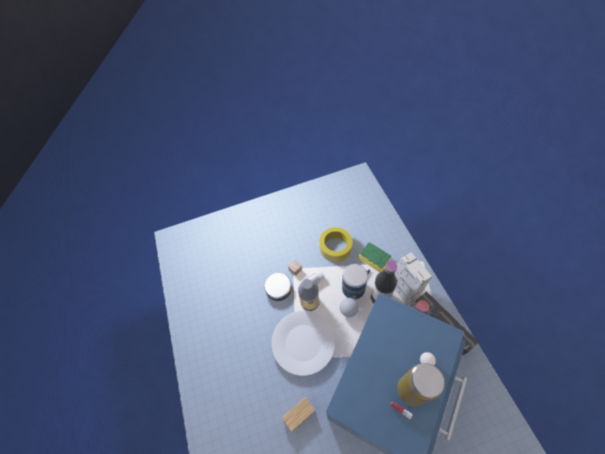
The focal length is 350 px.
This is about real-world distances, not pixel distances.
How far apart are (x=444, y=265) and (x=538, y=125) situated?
4.286 feet

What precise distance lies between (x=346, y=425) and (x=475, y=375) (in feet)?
1.468

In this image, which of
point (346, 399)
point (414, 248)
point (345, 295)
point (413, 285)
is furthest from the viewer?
point (414, 248)

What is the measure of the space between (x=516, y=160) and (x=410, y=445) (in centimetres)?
209.9

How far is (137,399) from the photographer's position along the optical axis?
5.423 ft

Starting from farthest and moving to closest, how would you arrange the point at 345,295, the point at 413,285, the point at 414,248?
the point at 414,248
the point at 345,295
the point at 413,285

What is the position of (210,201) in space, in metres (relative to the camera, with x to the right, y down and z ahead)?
(-0.584, -0.159, 2.228)

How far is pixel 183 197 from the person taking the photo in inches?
89.09

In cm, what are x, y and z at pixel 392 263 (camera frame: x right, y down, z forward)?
(23.0, 9.3, 89.8)

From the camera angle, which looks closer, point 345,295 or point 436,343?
point 436,343

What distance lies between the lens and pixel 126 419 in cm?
161.2

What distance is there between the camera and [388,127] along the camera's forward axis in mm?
2462

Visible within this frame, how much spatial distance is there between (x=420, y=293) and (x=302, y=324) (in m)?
0.356

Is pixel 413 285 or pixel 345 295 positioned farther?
pixel 345 295

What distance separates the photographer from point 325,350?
3.313 ft

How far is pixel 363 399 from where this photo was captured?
2.451 ft

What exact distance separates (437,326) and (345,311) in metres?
0.284

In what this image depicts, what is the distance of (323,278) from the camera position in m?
1.116

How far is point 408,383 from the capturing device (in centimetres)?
64.1

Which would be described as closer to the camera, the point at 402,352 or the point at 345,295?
the point at 402,352

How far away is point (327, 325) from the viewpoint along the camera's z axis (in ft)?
3.410

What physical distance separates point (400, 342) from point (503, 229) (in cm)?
151.5

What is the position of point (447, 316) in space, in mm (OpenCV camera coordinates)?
(413, 254, 1001)
